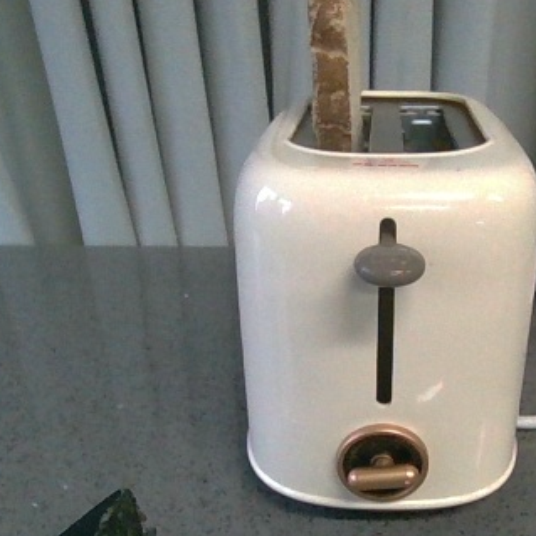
In this image, is the toaster narrower than 8 cm? Yes or no?
no

